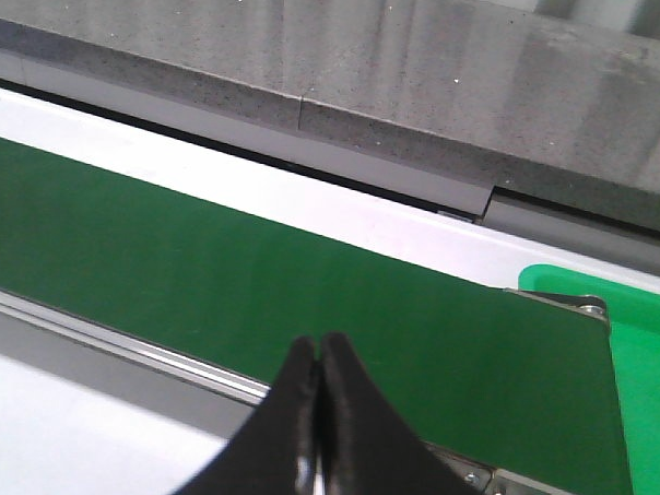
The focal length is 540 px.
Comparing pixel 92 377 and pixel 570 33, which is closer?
pixel 92 377

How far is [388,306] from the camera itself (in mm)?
384

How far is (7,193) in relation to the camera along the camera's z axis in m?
0.42

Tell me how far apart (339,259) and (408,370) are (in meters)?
0.11

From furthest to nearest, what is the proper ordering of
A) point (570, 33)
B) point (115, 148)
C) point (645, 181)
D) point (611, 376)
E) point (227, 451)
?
point (570, 33), point (115, 148), point (645, 181), point (611, 376), point (227, 451)

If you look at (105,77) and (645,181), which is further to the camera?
(105,77)

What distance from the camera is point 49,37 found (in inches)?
23.92

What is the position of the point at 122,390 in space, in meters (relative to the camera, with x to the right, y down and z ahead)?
(-0.144, 0.100, 0.378)

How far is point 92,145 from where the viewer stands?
0.60 metres

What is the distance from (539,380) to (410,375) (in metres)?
0.09

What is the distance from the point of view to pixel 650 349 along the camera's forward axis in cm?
48.8

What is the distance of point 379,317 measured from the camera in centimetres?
37.5

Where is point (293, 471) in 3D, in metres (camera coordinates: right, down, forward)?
(-0.005, 0.028, 0.068)

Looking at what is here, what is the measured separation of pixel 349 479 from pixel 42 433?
0.35 metres

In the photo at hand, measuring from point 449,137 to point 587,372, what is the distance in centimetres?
27.2

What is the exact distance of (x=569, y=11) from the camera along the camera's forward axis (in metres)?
1.01

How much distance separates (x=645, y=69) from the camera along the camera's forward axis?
0.83m

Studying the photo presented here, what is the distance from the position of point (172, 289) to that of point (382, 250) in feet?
0.79

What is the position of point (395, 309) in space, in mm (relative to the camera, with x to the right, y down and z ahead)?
(46, 44, 383)

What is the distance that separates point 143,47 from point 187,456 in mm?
458

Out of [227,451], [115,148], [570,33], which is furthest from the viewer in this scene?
[570,33]

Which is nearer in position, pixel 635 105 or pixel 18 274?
pixel 18 274

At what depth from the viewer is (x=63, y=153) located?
58.4cm
